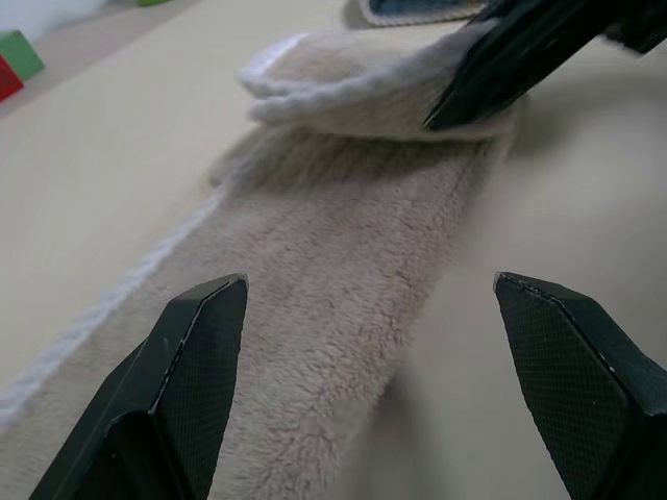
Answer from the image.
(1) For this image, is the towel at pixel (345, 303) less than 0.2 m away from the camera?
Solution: yes
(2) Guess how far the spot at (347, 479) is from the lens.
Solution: 0.106 m
